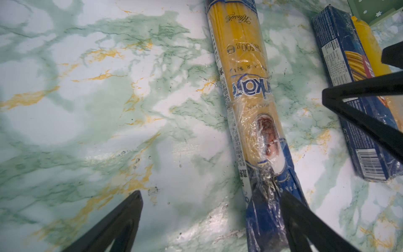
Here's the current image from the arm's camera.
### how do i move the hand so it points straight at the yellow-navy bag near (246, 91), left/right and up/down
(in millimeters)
Right 39 millimetres, then up 43 millimetres

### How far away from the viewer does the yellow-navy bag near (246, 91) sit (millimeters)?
149 millimetres

